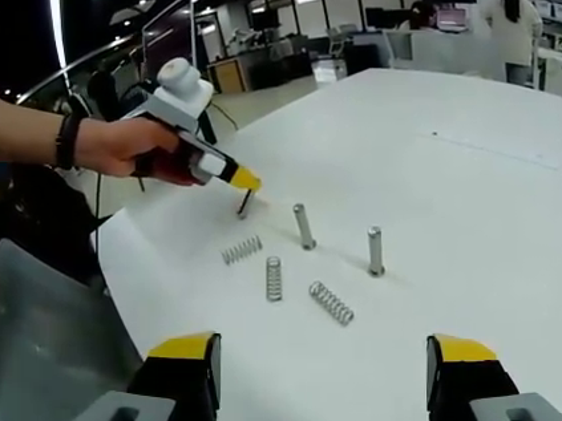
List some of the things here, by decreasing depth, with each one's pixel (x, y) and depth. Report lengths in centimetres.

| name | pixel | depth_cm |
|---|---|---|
| metal spring | [253, 245] | 34.8 |
| metal bolt | [308, 242] | 32.0 |
| metal spring | [274, 283] | 28.9 |
| metal bolt | [376, 268] | 27.3 |
| metal spring | [323, 295] | 26.4 |

